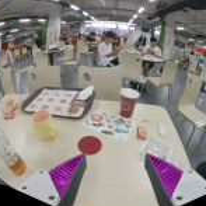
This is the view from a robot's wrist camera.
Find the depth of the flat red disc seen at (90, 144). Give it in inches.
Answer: It's 17.5 inches away.
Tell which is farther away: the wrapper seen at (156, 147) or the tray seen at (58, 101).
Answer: The tray is the more distant one.
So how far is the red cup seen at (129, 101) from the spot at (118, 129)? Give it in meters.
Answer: The distance is about 0.134 meters.
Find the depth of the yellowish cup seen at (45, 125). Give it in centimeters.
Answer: 41.7 centimeters or so.
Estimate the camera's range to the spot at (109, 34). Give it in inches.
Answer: It's about 94.2 inches away.
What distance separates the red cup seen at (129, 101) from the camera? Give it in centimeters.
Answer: Depth: 53.9 centimeters.
